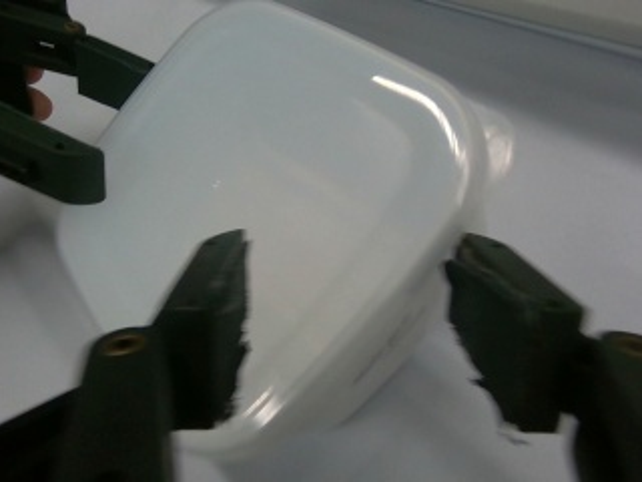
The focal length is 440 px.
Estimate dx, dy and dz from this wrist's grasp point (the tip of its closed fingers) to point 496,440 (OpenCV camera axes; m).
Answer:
(0.048, 0.056, 0.023)

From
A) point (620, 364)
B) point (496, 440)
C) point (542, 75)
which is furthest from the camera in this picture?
point (542, 75)

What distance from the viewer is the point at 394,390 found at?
15.1cm

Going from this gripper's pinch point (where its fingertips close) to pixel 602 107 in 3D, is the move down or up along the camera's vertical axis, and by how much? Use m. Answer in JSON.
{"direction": "up", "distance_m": 0.059}

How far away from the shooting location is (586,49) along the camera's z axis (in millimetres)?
186

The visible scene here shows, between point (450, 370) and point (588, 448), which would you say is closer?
point (588, 448)

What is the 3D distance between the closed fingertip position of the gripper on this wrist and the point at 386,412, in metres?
0.07

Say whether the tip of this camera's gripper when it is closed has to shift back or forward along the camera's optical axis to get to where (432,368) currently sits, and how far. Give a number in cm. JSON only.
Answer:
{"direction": "forward", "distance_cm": 3.8}

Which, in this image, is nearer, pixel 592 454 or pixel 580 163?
pixel 592 454

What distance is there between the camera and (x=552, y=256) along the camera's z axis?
154 millimetres

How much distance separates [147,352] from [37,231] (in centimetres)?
23.2

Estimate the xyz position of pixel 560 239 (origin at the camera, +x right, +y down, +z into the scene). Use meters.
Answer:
(0.085, 0.000, 0.156)

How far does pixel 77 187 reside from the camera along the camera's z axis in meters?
0.14

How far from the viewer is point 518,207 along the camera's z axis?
166mm

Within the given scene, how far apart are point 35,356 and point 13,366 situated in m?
0.01

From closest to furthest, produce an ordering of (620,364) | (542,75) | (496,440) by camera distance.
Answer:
(620,364), (496,440), (542,75)

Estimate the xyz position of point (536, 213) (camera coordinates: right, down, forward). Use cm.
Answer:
(8.0, -1.0, 16.3)

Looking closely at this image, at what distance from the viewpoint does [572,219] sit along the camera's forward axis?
0.16 meters

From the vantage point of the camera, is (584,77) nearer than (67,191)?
No

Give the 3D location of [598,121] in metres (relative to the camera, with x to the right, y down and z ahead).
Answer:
(0.108, -0.046, 0.170)

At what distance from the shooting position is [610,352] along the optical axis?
0.06 m

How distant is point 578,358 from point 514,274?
0.02 meters

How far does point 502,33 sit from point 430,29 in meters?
0.04

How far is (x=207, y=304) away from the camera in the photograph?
0.07 metres

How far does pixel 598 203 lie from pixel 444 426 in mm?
96

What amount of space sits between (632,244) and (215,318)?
0.14m

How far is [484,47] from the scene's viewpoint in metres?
0.20
